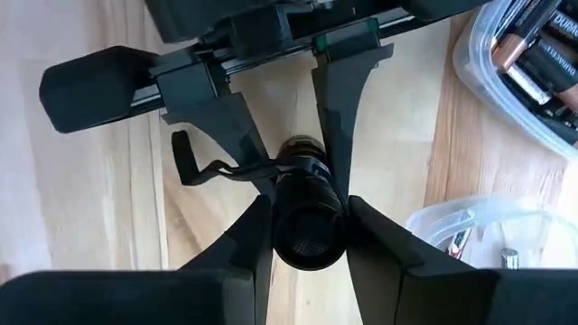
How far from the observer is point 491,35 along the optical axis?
0.447 feet

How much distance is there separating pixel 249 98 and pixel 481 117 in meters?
0.148

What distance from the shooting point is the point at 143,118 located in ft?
0.622

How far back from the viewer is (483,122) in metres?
0.186

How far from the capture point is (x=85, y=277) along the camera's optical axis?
35 millimetres

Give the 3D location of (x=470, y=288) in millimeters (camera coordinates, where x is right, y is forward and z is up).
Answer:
(26, 41, -18)

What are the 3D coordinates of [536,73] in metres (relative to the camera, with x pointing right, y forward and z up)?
(0.140, 0.165, 0.051)

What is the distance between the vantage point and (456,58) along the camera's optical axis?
6.81 inches

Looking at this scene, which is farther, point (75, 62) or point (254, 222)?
point (75, 62)

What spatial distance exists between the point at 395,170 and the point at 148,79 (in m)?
0.152

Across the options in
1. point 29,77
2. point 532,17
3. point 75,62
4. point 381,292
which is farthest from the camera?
point 29,77

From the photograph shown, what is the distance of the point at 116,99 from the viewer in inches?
4.28

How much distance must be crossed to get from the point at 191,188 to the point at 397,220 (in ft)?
0.466

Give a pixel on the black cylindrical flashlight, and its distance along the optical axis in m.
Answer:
(307,217), 0.087 m

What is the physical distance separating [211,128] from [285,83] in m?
0.074

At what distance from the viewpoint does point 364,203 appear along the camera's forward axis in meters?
0.098

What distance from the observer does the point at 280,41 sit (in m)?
0.106

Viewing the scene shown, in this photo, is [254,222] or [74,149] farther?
[74,149]
